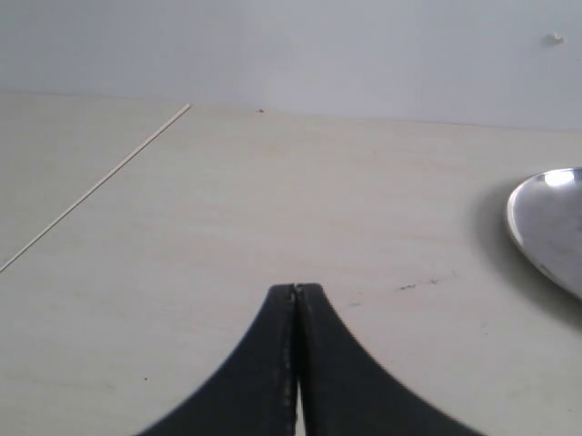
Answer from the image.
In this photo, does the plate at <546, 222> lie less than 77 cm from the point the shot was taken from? Yes
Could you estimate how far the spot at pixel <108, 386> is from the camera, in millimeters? 309 mm
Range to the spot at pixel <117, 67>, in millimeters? 745 mm
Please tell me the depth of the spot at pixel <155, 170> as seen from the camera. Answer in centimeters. 56.4 cm
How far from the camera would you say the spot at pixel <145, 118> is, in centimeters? 70.4 cm
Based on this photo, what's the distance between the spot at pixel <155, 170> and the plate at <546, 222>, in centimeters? 44.4 cm
